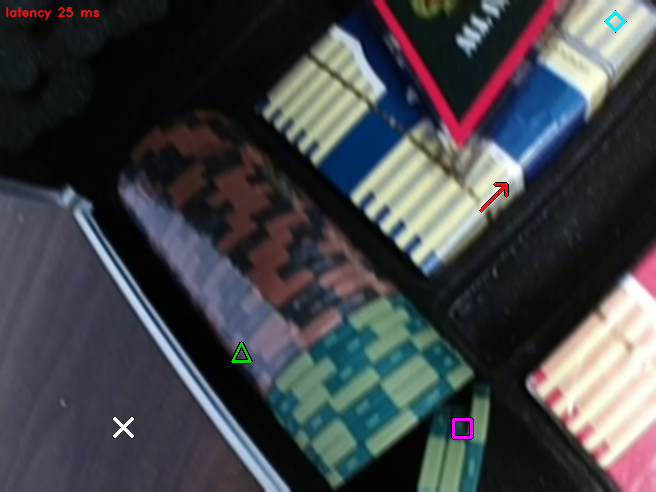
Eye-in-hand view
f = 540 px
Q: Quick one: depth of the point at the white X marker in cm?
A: 16.5
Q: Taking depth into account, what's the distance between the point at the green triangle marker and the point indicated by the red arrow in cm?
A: 6.8
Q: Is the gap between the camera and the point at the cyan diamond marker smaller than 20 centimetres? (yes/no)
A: yes
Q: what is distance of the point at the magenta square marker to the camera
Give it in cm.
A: 9.4
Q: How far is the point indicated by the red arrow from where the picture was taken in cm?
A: 11.5
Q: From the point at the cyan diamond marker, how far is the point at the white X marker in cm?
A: 18.9
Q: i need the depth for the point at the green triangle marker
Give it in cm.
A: 11.1
